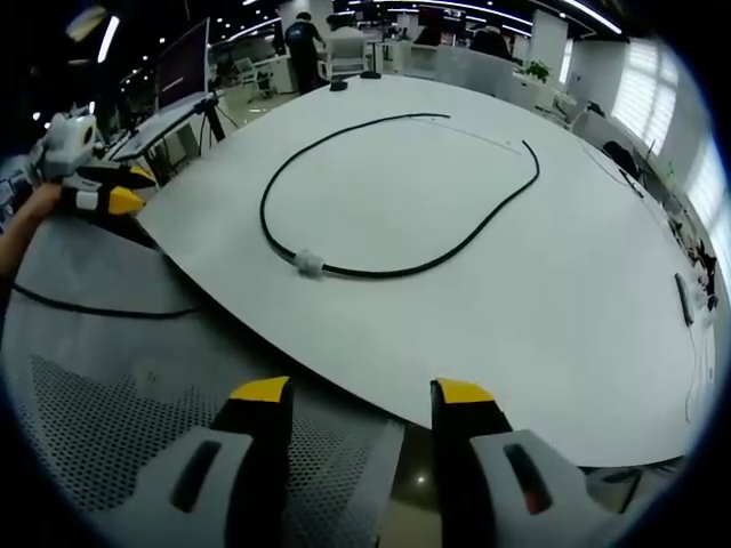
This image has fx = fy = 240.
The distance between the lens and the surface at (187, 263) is 28 cm.
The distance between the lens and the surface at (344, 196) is 33 cm.
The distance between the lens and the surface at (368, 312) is 24 cm.
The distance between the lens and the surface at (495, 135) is 47 cm.
